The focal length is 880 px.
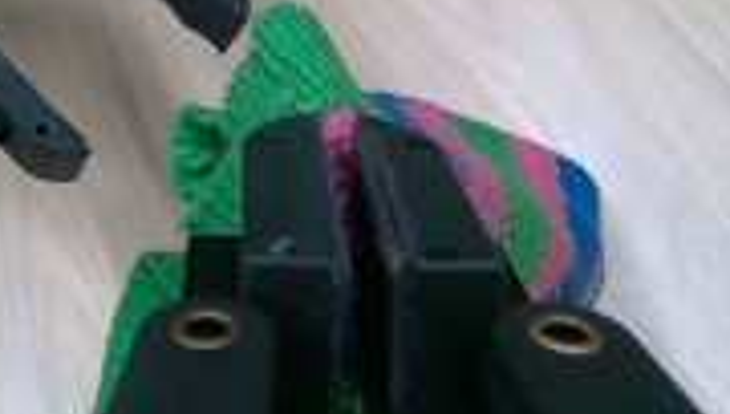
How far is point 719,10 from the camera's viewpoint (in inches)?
12.07

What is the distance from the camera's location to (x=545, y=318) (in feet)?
0.243

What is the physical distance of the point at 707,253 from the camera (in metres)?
0.267

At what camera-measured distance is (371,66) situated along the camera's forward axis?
0.308 m

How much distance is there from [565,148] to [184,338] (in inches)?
9.17

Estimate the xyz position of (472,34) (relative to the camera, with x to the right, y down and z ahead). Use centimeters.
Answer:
(3.6, -6.0, 31.1)

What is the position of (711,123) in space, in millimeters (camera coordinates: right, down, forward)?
(105, -27, 287)

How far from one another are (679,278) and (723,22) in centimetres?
9.5

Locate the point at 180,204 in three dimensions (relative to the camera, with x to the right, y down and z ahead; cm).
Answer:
(-6.1, -0.1, 28.6)

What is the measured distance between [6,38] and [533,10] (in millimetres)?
200

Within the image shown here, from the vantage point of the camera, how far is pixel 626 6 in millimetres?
311

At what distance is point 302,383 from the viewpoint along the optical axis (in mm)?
77

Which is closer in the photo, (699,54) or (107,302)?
(107,302)

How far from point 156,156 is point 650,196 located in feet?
0.518

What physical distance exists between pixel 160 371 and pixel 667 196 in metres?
0.237

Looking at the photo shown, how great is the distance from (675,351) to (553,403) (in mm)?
204

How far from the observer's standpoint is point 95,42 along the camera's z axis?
32.4cm

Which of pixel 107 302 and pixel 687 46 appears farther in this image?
pixel 687 46

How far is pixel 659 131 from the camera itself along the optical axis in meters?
0.287

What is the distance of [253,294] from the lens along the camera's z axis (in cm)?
7.6
